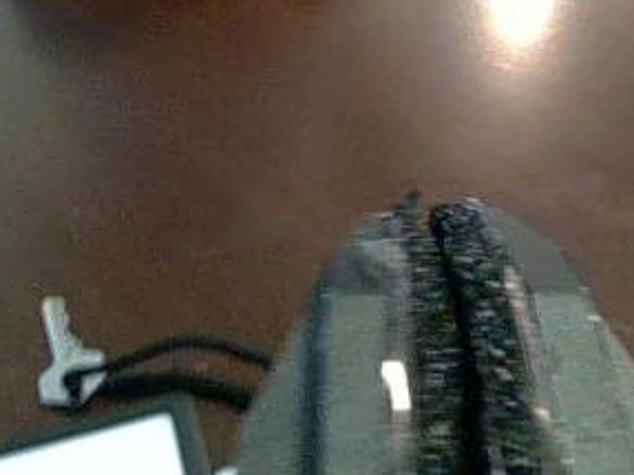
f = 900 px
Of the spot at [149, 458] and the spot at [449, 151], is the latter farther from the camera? Yep.
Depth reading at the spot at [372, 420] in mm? Around 74 mm.
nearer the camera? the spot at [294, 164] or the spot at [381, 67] the spot at [294, 164]
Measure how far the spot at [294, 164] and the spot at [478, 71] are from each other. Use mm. Around 129 mm.
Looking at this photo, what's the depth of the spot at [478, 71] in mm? It's roughly 471 mm from the lens.
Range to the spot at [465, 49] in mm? Somewhere near 494 mm.
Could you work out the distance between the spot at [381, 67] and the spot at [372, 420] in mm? That's roughly 422 mm.
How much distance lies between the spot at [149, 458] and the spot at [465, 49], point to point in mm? 310 mm
